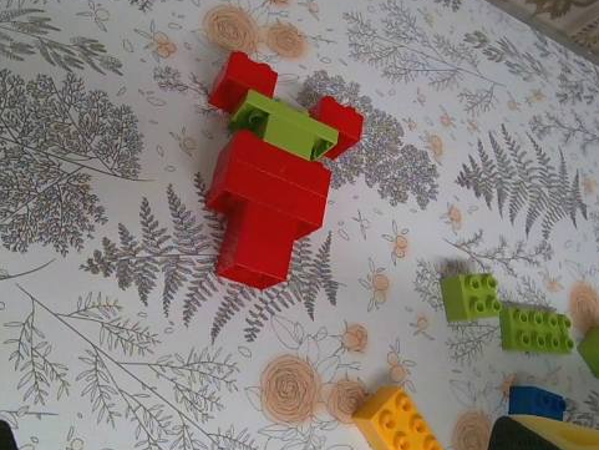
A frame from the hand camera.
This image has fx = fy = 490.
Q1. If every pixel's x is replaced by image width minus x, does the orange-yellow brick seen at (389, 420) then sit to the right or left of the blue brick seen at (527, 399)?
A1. Right

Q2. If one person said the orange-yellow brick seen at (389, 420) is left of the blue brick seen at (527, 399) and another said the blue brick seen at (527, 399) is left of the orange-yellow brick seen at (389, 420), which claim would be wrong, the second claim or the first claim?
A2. The second claim

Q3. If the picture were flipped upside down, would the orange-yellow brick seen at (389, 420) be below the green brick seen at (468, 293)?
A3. No

